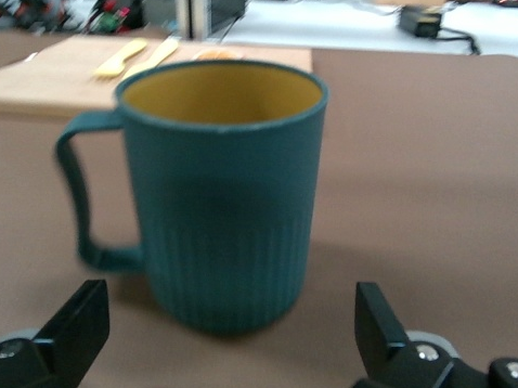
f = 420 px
With the bamboo cutting board at (53, 85) as the goal, is the required motion of the cup at (222, 136) to the left or to the right in the image?
left

Do you think the cup at (222, 136) is too wide for the gripper fingers if they open to 200 millimeters? Reply YES or NO.
NO

Is the cup at (222, 136) a place that the bamboo cutting board at (53, 85) reaches by moving closer to the camera or farther from the camera?
closer

